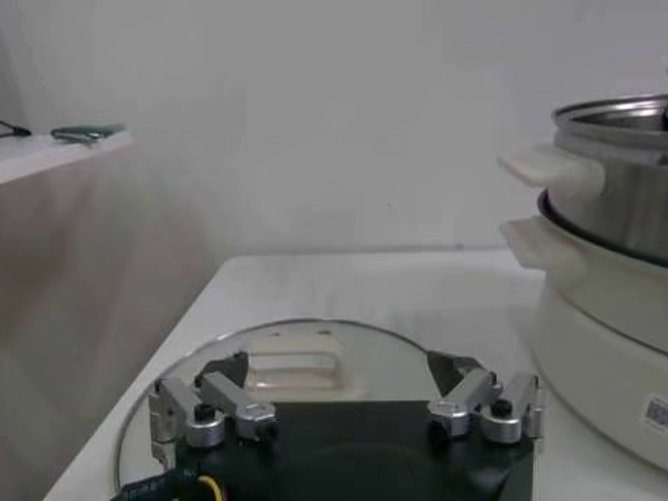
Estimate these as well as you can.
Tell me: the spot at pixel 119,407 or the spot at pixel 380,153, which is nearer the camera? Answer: the spot at pixel 119,407
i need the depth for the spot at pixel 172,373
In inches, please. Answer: 16.8 inches
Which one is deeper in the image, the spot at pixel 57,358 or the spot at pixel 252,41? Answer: the spot at pixel 57,358
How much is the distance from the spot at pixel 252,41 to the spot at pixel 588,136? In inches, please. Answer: 18.3 inches
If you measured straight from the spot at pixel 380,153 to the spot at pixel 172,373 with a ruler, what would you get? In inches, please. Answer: 15.8 inches
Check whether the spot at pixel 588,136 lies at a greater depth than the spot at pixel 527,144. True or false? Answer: false
